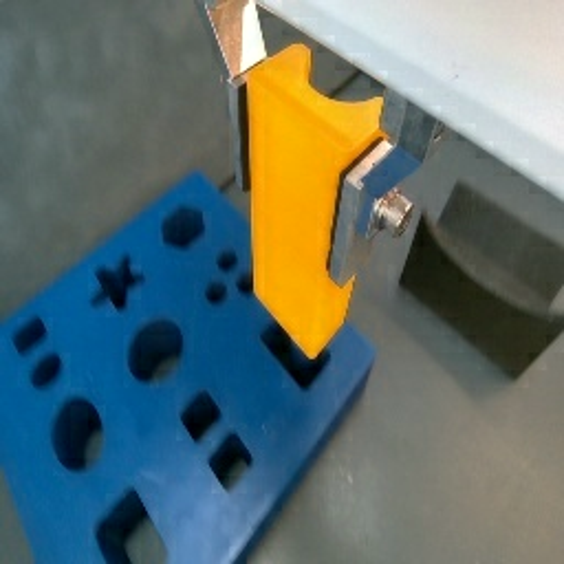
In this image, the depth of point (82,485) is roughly 22.2 centimeters.
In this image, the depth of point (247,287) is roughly 30.4 centimeters.
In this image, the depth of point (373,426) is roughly 28.5 centimeters.
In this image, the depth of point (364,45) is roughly 7.5 centimeters.
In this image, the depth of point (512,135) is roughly 6.1 centimeters.
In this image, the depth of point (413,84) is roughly 7.1 centimeters.
